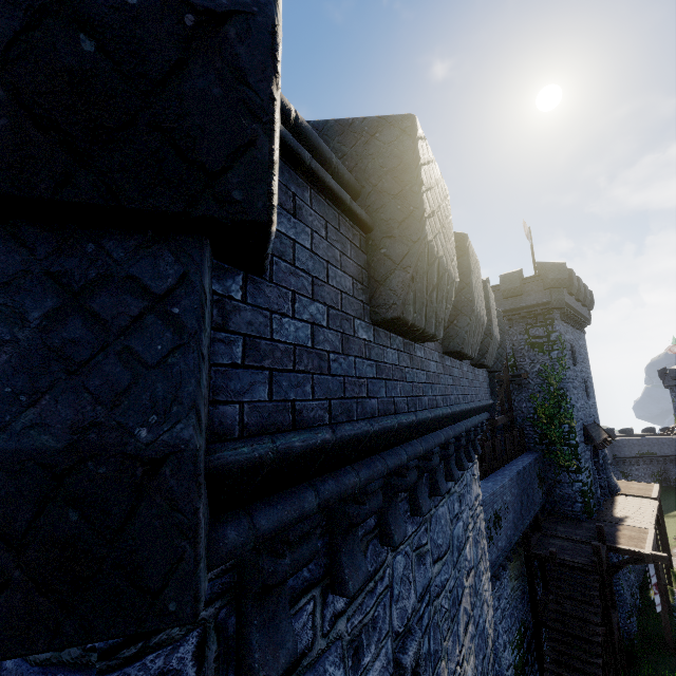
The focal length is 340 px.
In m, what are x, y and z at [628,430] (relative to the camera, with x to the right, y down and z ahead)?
(46.38, 14.73, 53.88)

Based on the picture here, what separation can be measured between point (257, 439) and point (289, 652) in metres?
1.45

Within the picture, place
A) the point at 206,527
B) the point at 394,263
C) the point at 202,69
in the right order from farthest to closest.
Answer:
the point at 394,263
the point at 206,527
the point at 202,69

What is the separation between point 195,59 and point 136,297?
78cm

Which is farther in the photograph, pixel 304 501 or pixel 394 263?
pixel 394 263

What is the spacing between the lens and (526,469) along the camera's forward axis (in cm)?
1950

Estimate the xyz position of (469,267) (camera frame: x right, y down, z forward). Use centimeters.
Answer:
(194, -104, 500)

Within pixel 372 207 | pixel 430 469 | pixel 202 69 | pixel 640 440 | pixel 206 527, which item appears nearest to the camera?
pixel 202 69

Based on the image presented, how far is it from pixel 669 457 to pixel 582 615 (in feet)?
170

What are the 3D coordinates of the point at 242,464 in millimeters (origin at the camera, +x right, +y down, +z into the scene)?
(-387, 512, 1370)

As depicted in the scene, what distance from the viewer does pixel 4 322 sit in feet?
3.39

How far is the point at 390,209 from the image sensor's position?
9.40 ft

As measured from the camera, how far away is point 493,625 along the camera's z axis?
8.45 meters

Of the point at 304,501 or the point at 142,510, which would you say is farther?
the point at 304,501

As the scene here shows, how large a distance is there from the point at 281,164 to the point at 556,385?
26680 millimetres

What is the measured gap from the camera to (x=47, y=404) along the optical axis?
1.02 meters

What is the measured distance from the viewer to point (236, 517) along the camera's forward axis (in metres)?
1.53

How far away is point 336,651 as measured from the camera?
2.67 m

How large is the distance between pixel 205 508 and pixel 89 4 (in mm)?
1637

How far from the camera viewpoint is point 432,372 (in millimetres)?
4371

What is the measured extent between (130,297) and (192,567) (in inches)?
36.9

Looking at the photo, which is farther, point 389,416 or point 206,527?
point 389,416

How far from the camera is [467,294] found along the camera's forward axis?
16.2ft
